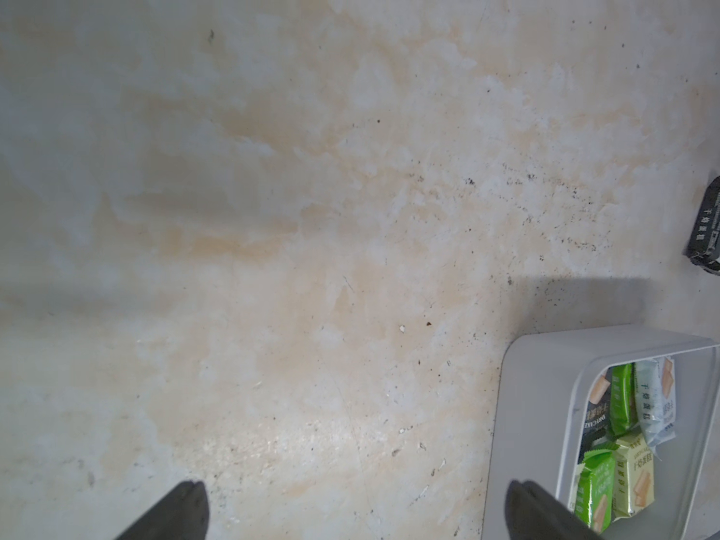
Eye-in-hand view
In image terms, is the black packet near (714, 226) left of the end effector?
no
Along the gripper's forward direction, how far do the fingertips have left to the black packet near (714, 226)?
Around 0.234 m forward.
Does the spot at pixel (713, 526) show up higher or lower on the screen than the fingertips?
The spot at pixel (713, 526) is lower in the image.
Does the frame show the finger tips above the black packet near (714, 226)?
No.
